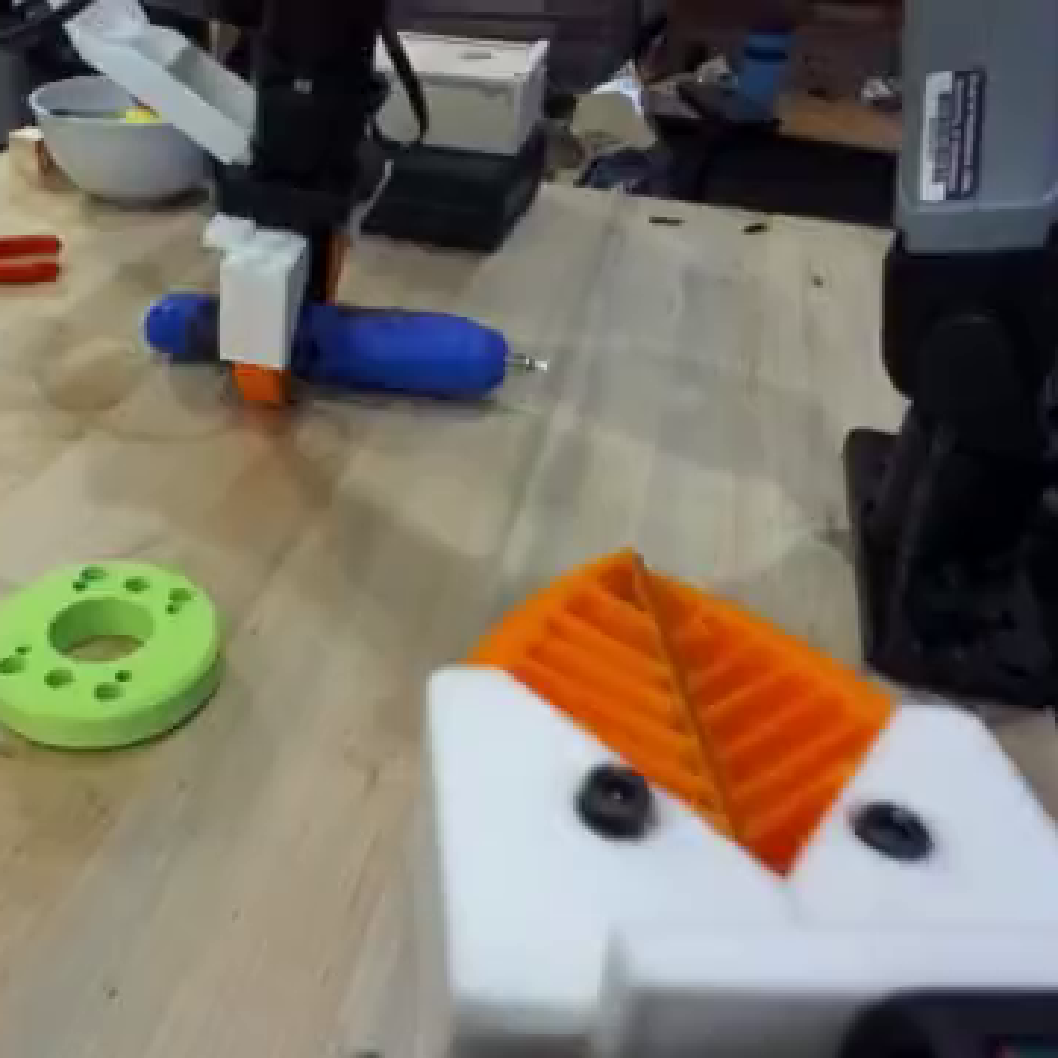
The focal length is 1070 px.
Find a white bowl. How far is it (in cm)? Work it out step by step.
Location: (116, 133)
Edge pixels: (32, 90), (178, 195)
Apparent size = sqrt((178 - 32)^2 + (195 - 90)^2) = 180 px
Real size ≈ 14.1 cm
Distance from the camera = focal length * real size / apparent size = 1070 * 14.1 / 180 = 83.8 cm
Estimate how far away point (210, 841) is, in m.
0.346
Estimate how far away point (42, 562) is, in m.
0.463
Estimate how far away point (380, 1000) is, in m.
0.304
